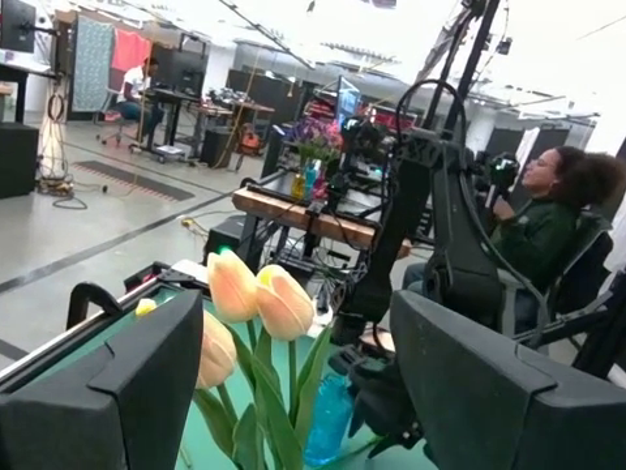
Operator: Along the approach direction, how far must the gripper still advance to reach the long green leaf seen at column 311, row 370? In m, please.
Robot: Around 0.136 meters to go.
Operator: how much do we translate the arm in the plane normal to the approach direction to target the long green leaf seen at column 311, row 370
In m, please.
Robot: 0.021 meters right and 0.121 meters down, then it's aligned.
